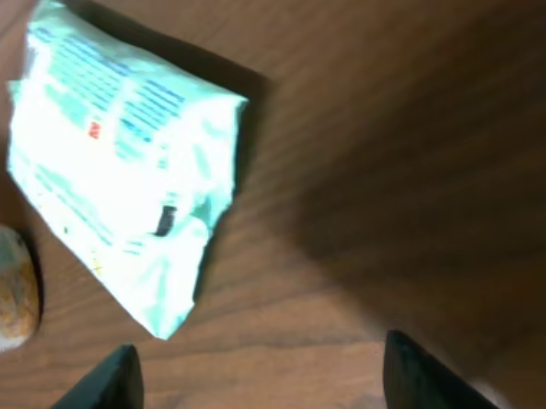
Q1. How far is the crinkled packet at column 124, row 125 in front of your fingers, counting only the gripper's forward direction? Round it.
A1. approx. 0.06 m

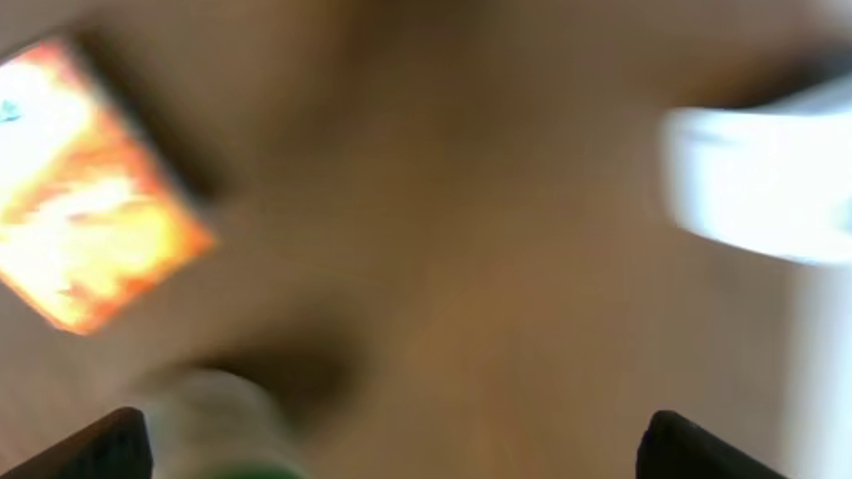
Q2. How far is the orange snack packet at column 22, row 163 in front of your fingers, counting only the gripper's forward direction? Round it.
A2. approx. 0.10 m

